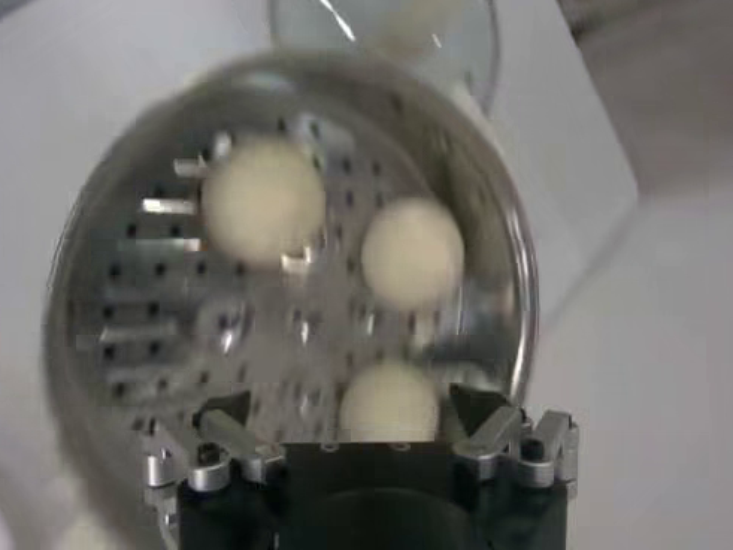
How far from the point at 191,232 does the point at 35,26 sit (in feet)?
0.79

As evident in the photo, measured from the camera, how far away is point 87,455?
0.24m

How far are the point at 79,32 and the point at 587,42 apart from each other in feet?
4.61

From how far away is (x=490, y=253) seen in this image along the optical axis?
0.36 meters

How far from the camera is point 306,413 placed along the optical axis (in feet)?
1.10

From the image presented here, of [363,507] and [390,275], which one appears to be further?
[390,275]

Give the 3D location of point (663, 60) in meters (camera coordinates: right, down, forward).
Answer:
(0.615, -0.444, 1.067)

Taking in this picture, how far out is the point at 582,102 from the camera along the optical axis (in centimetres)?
69.4

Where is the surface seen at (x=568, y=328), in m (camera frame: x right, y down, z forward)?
(0.263, 0.070, 0.663)

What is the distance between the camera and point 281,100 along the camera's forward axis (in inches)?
12.34

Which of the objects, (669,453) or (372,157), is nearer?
(372,157)

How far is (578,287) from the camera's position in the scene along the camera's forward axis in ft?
2.30

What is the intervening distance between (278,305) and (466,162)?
0.16m

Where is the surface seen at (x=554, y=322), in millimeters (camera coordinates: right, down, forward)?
(253, 64, 682)

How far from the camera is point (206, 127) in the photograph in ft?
0.96

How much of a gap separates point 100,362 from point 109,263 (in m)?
0.06

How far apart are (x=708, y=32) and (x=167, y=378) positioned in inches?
48.36

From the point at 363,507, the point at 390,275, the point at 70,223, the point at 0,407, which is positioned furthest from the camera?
the point at 0,407

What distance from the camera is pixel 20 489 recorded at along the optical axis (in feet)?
1.22

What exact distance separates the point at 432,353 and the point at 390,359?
0.04 metres

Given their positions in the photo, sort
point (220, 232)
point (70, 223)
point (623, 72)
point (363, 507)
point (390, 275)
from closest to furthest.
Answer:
1. point (363, 507)
2. point (70, 223)
3. point (220, 232)
4. point (390, 275)
5. point (623, 72)

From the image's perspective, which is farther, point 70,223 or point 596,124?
point 596,124

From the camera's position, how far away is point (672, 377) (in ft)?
1.74
